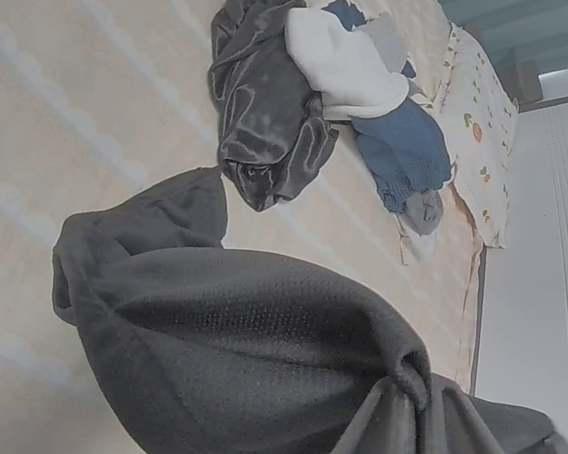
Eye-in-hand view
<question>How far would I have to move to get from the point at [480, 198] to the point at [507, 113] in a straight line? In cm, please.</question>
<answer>~49.9cm</answer>
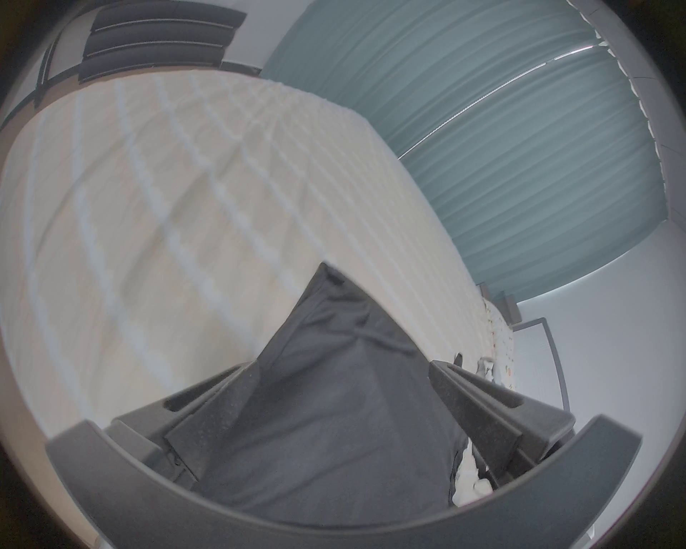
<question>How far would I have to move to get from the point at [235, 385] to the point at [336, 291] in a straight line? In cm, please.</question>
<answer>~17.6cm</answer>
